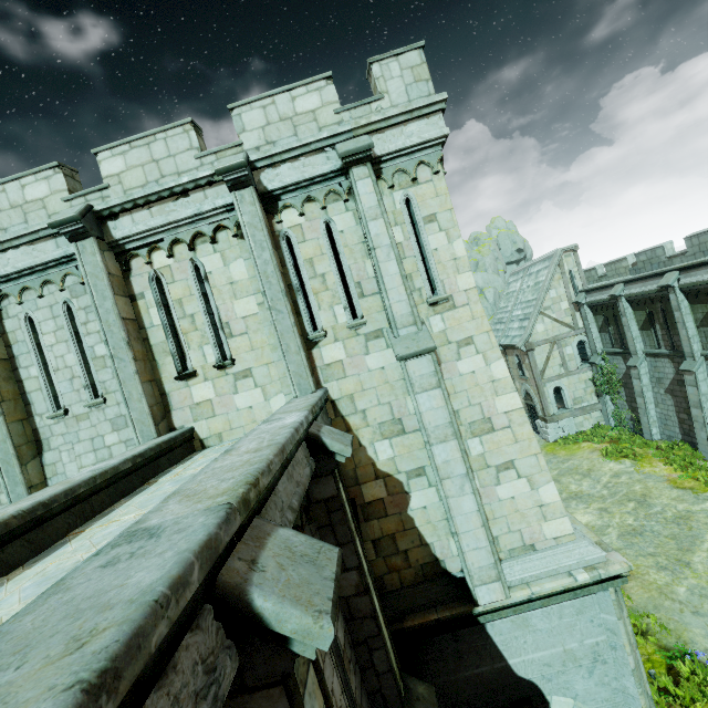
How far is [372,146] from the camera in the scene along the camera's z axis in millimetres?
7477

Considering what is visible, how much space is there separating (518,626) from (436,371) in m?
5.83

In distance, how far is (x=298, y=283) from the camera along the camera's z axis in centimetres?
820

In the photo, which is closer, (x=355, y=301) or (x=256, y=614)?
(x=256, y=614)

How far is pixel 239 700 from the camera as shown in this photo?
79.8 inches

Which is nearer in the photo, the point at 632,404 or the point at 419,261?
the point at 419,261

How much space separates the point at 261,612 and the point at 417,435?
645 cm

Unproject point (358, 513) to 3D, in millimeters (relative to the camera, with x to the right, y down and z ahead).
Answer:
(113, 3627, 8031)

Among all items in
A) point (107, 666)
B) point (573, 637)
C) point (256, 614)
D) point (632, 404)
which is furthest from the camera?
point (632, 404)

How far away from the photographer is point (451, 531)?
7426 millimetres

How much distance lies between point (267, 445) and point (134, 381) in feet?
18.6

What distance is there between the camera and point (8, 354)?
8375 mm

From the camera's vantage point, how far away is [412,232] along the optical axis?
26.4ft

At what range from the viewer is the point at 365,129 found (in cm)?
771

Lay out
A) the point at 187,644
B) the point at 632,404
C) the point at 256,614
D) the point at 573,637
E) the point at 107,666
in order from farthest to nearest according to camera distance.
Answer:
the point at 632,404 → the point at 573,637 → the point at 256,614 → the point at 187,644 → the point at 107,666

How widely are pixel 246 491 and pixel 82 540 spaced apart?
3.39 meters

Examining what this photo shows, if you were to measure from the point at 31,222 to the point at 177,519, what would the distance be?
371 inches

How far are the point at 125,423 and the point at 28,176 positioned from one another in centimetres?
600

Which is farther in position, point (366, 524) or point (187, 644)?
point (366, 524)

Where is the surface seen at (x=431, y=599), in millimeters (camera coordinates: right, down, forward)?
(1670, 5248, 7582)

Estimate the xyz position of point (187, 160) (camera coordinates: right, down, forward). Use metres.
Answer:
(-3.73, -4.32, 7.92)

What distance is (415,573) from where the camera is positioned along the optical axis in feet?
26.0

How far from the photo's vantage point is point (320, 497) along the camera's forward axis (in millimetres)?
5266
